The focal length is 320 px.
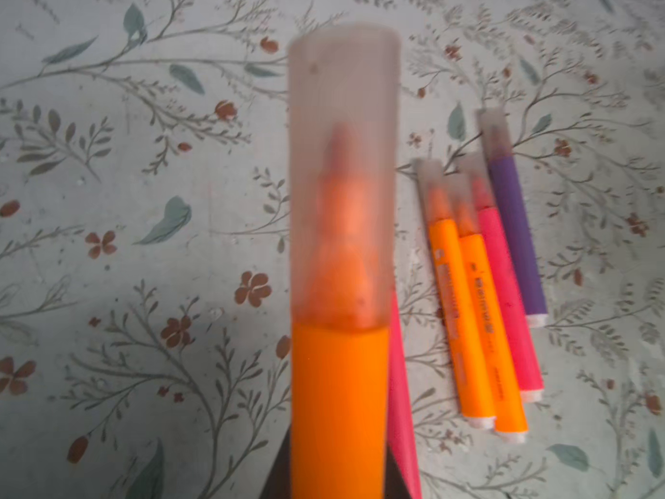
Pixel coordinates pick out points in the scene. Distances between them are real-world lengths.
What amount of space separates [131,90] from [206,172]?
5.6 cm

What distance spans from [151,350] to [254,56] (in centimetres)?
15.9

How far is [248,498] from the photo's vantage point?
0.437 ft

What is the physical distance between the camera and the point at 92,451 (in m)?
0.12

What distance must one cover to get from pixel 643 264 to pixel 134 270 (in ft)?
1.04

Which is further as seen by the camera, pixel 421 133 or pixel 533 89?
pixel 533 89

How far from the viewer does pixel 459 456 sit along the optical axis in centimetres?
16.0

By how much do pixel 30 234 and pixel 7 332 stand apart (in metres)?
0.04

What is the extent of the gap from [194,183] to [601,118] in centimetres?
31.3

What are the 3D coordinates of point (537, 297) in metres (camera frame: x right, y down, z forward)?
(0.113, 0.025, 0.181)

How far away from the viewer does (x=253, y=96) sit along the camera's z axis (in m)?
0.18

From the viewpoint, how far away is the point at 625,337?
0.678 feet

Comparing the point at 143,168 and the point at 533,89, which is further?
the point at 533,89

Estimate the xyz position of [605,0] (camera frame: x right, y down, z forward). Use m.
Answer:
(0.270, -0.230, 0.317)

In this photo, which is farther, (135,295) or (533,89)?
(533,89)

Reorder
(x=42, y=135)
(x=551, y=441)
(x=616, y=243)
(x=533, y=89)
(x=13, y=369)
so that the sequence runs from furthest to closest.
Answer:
(x=533, y=89), (x=616, y=243), (x=551, y=441), (x=42, y=135), (x=13, y=369)

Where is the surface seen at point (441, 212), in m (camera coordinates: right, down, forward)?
(0.060, -0.019, 0.181)

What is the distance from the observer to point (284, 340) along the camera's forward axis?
15.3 centimetres

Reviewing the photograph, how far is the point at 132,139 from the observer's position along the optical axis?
0.522 feet

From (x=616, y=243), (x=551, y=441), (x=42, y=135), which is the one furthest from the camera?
(x=616, y=243)

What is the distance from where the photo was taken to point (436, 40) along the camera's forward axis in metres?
0.24

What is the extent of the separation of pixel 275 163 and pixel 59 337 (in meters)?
0.12

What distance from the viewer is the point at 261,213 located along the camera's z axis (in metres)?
0.17
